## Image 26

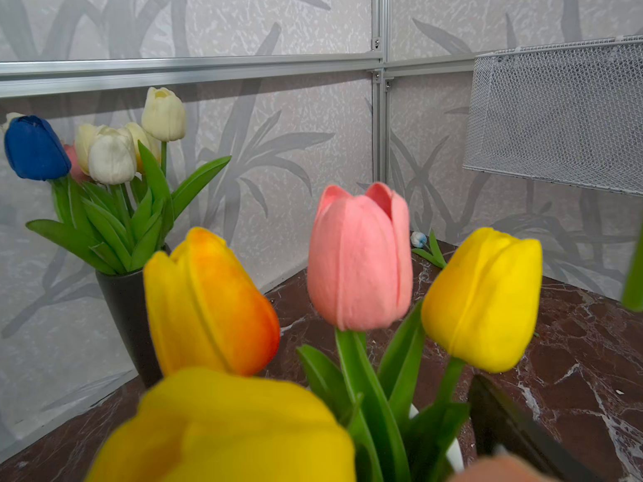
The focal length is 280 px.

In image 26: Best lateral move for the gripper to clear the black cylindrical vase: right.
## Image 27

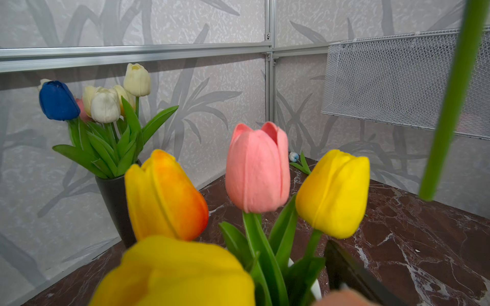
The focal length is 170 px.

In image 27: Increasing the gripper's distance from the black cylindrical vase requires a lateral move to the right.
